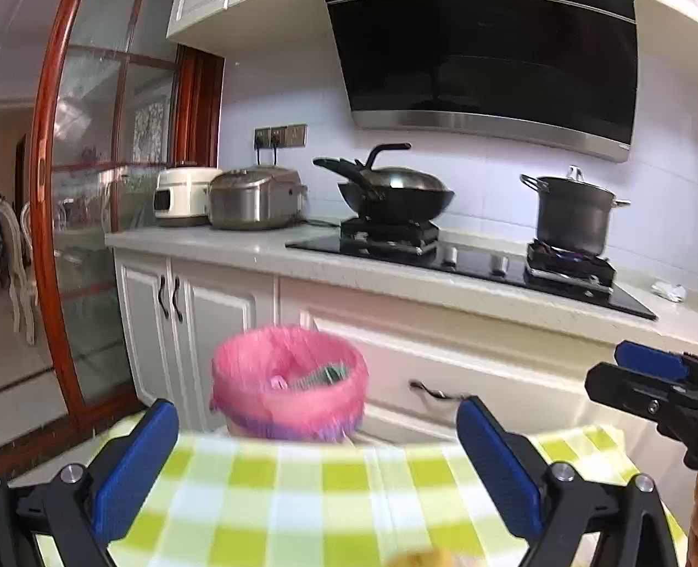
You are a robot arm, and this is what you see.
Which is closer to the camera if you compare the spot at x=141, y=46 and the spot at x=221, y=404?
A: the spot at x=221, y=404 B: the spot at x=141, y=46
A
i need the depth for the spot at x=161, y=219
A: 43 inches B: 89 inches C: 62 inches
A
Is the spot at x=99, y=251 nearer than 30 inches to the camera or not?
A: No B: Yes
A
So is the spot at x=250, y=282 further from the camera than 50 inches, would you say?
A: Yes B: No
B
Could you estimate how far the spot at x=240, y=220 is from the camera?
A: 40 inches B: 24 inches
A
How far is the spot at x=278, y=181 from where the picture was taken?
A: 41 inches B: 24 inches
A
